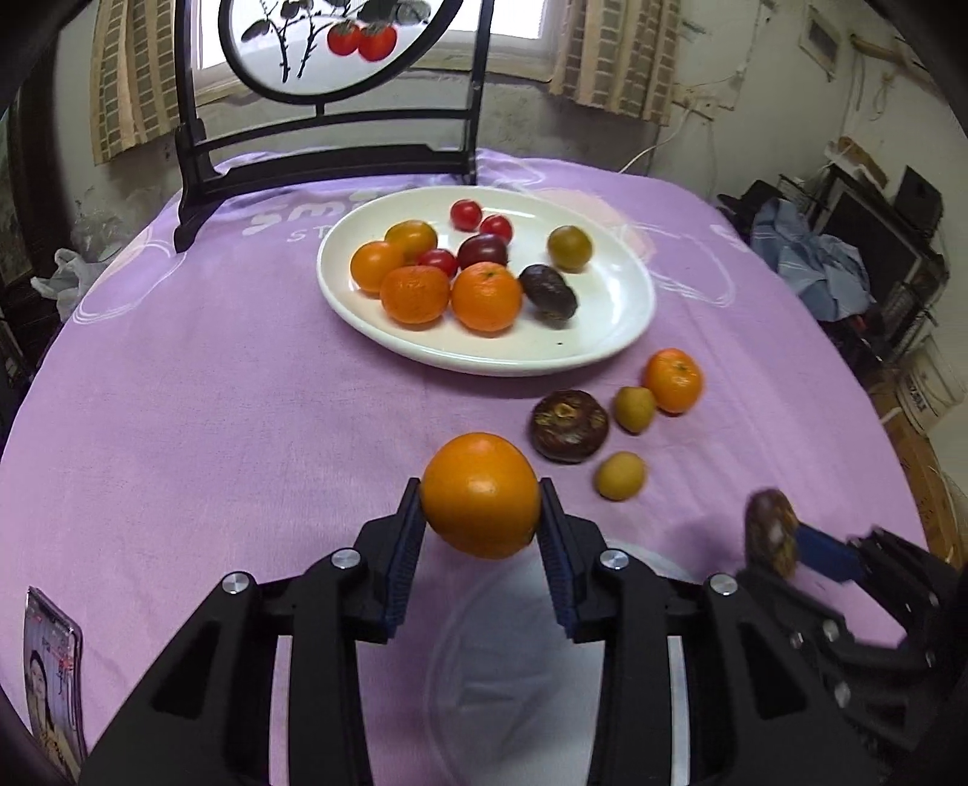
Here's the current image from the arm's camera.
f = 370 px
Real size question: the small yellow fruit located at (620,479) or the smooth round orange fruit located at (415,295), which is bigger?

The smooth round orange fruit

The small yellow fruit located at (620,479) stays put while the white oval plate located at (613,288) is moved to it. Is that move closer to the camera or farther from the camera?

Closer

On screen, must the smooth round orange fruit located at (415,295) move down or up to reach the small yellow fruit located at (620,479)?

Down

If the small yellow fruit located at (620,479) were picked up and set down at the smooth round orange fruit located at (415,295), which way would it have moved across the image: left or right?

Left

Going by the photo, to move the white oval plate located at (613,288) to where the smooth round orange fruit located at (415,295) is, would you go right or left?

Left

In the frame, which way do you look from the small yellow fruit located at (620,479) to find the white oval plate located at (613,288): down or up?

Up

